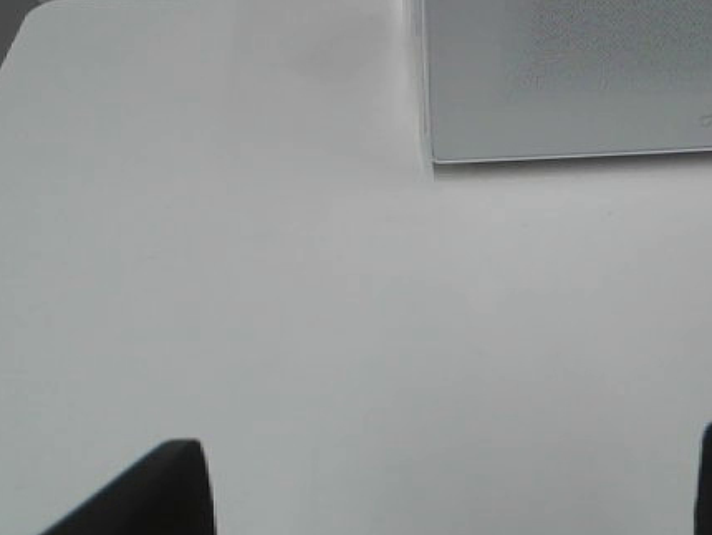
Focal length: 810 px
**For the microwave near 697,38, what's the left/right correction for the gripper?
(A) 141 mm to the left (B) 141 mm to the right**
B

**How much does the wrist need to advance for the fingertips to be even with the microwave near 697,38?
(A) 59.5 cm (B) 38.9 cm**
B

